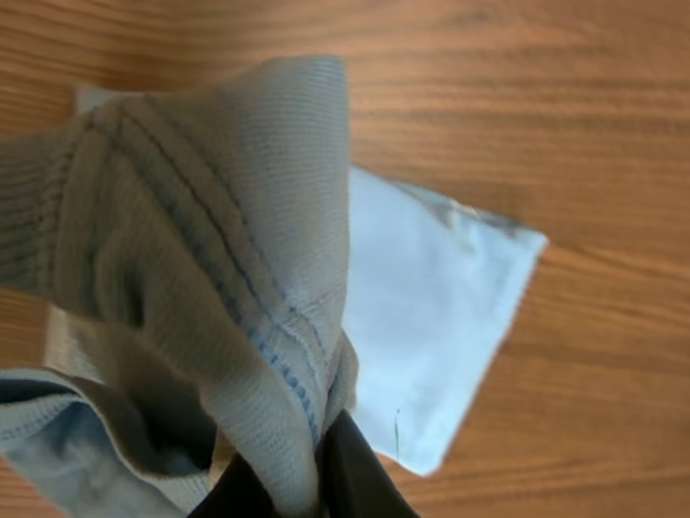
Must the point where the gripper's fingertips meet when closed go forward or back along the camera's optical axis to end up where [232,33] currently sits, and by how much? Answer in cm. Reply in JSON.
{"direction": "forward", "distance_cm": 14.2}

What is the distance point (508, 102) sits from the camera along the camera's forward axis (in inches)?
11.09

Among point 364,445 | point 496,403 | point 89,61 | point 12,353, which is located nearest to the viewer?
point 364,445

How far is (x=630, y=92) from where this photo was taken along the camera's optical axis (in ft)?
0.978

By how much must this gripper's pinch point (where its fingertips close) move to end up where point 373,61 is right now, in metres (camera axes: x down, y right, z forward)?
(-0.142, 0.023, 0.163)

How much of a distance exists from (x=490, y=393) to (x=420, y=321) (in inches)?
3.44

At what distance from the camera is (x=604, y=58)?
11.35 inches

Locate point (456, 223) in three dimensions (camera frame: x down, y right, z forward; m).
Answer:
(-0.021, 0.067, 0.289)

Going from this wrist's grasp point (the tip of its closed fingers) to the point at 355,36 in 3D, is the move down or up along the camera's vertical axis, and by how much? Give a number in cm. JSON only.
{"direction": "up", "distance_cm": 15.3}

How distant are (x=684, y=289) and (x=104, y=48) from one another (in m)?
0.405

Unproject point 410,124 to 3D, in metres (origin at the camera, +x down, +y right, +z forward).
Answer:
(-0.077, 0.037, 0.272)

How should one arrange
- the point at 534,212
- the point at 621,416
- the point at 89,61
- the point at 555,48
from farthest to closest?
the point at 621,416 → the point at 534,212 → the point at 555,48 → the point at 89,61

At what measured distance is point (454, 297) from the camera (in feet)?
0.983

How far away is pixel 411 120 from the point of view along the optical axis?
0.889 feet

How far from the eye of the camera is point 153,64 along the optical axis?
0.761 feet

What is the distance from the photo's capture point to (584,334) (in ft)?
1.118

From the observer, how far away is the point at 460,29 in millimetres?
264

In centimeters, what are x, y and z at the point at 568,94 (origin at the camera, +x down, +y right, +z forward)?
(-9.8, 13.3, 28.9)

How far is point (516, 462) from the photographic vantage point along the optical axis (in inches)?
14.17

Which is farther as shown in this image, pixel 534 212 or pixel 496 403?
pixel 496 403

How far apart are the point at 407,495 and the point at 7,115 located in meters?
0.350

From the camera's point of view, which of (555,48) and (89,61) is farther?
(555,48)

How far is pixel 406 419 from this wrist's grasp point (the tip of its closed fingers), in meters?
0.225

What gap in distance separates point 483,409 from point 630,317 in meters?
0.123

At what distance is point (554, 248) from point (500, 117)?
0.310 ft

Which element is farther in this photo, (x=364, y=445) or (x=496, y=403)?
(x=496, y=403)

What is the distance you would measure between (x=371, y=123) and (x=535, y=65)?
0.337 feet
